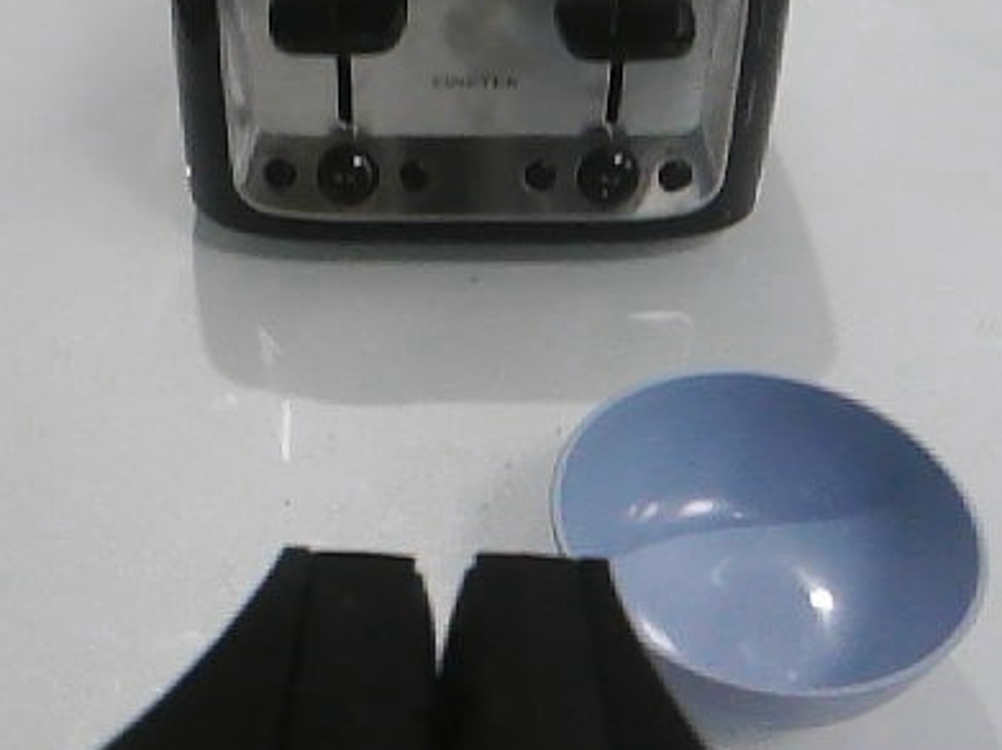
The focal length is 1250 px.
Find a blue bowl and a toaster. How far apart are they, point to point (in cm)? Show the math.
Blue bowl: pixel (788, 543), depth ~ 45.5 cm
Toaster: pixel (470, 19), depth ~ 51.2 cm
Gap across the image ~ 23.5 cm
Depth gap = 51.2 - 45.5 = 5.7 cm
Straight-line distance = sqrt(gap across the image**2 + depth gap**2) = sqrt(23.5**2 + 5.7**2) = 24.2 cm
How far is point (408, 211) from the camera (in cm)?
56.4
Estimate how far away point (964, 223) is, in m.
0.608
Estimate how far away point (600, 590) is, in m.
0.109
